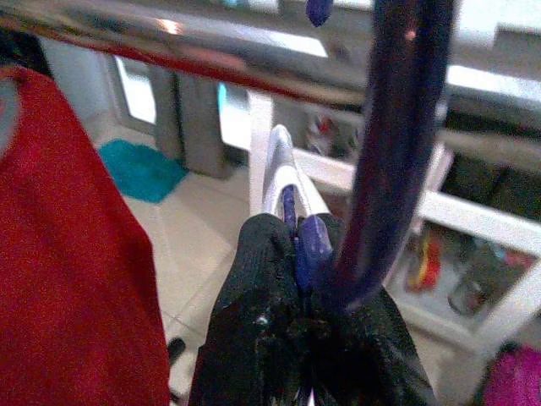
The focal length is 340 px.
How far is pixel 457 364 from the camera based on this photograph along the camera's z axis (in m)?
0.857

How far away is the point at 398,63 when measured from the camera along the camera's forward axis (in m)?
0.052

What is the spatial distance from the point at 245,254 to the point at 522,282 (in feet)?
2.484

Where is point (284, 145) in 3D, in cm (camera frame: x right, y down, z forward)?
(0.7, -2.6, 16.0)

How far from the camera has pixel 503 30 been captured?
1.434 feet

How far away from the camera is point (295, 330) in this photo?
0.201 ft

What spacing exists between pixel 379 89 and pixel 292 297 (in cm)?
3.9

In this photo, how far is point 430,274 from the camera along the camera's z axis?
0.807 meters

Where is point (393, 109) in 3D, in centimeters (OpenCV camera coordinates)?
(2.0, -1.5, 5.4)

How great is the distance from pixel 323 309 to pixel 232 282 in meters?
0.018

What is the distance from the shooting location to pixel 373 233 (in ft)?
0.198

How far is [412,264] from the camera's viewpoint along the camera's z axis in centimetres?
82.3

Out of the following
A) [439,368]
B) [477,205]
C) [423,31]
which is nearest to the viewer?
[423,31]

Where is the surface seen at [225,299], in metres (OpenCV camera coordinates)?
(-0.008, 0.018, 0.064)

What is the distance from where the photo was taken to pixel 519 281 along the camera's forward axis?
646 mm

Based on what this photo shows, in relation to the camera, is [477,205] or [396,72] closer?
[396,72]

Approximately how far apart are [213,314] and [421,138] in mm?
47

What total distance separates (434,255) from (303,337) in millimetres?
825

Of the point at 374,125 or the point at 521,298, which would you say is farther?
the point at 521,298

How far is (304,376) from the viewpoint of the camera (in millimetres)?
63

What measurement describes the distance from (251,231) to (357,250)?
0.098ft

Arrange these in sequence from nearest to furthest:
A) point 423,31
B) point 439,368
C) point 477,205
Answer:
point 423,31, point 477,205, point 439,368
